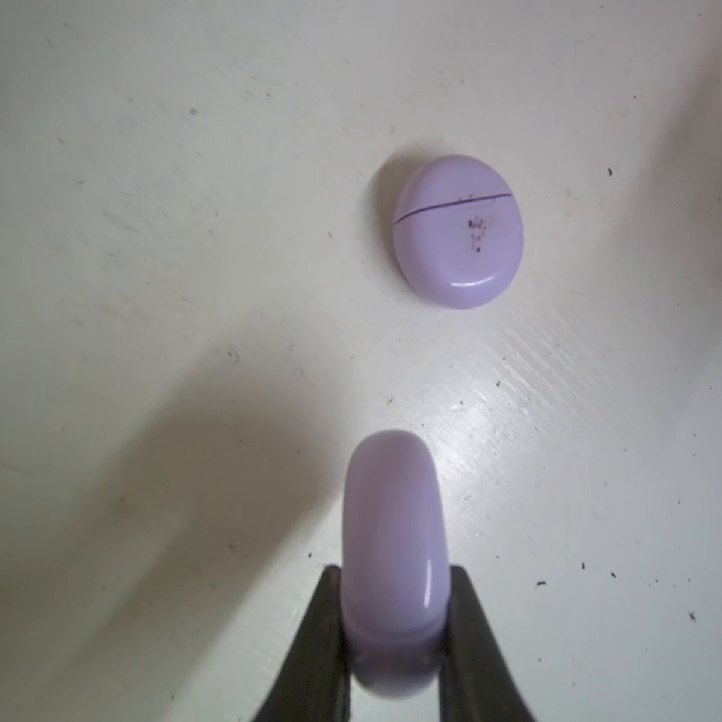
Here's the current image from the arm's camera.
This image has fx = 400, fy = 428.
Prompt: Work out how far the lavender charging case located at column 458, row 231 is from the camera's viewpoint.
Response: Maybe 132 mm.

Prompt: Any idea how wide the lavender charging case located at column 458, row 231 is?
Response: It measures about 46 mm.

